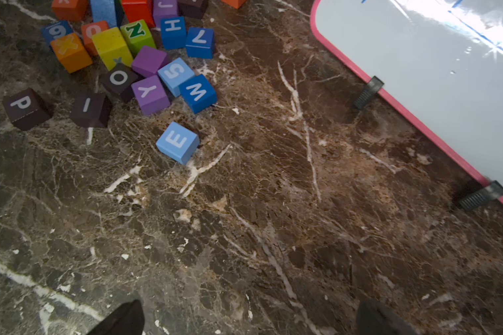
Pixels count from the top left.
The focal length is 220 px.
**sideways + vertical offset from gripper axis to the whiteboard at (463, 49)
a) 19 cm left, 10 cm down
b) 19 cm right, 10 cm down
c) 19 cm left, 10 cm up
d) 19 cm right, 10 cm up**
d

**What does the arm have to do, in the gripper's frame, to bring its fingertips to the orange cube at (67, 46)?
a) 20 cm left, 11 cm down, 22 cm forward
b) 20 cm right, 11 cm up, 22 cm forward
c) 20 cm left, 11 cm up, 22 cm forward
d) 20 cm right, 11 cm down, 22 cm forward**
c

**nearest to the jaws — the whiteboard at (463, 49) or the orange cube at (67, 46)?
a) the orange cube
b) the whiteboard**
b

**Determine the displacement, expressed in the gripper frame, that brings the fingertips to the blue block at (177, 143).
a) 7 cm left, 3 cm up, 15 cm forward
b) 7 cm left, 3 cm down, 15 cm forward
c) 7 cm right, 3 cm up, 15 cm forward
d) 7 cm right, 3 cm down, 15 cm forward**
a

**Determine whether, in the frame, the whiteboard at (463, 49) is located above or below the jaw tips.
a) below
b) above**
b

